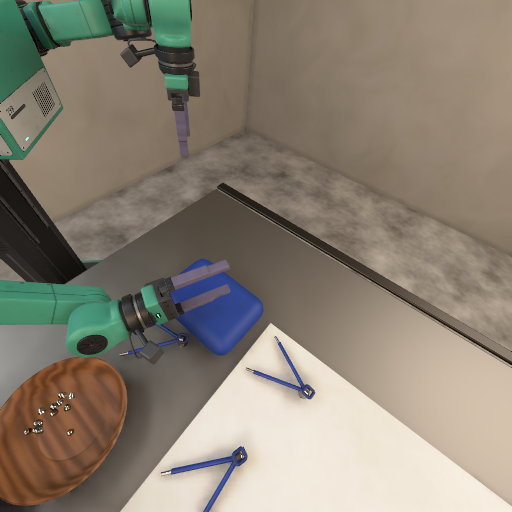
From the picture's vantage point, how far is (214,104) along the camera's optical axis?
2251mm

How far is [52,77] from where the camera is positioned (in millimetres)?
1298

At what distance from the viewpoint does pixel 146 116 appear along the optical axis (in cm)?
180.9

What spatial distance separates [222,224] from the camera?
0.794 metres

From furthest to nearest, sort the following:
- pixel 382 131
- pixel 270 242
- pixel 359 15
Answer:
pixel 382 131, pixel 359 15, pixel 270 242

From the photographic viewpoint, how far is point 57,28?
0.579 m

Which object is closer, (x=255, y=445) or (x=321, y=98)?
(x=255, y=445)

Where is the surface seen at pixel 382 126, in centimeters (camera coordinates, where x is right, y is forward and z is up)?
(98.7, 197.1, 101.1)

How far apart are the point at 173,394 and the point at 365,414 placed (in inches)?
14.98

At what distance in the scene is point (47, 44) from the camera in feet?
1.959

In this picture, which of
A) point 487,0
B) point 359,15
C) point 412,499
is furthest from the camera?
point 359,15

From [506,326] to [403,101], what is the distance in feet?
5.347

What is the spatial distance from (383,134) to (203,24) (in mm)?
1549

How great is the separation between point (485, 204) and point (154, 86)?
2518 millimetres

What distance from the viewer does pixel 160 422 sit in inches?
18.23

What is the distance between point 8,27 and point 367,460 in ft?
3.473

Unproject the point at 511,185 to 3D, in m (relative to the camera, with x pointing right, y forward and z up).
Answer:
(1.729, 1.709, 0.477)

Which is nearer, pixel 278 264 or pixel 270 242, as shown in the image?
pixel 278 264

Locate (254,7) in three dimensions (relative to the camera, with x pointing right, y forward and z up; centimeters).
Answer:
(-1.2, 203.3, 200.1)

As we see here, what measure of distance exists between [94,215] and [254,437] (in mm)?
1835

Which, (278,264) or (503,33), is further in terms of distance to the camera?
(503,33)

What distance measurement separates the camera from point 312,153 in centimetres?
246.8

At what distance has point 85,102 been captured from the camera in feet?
4.822
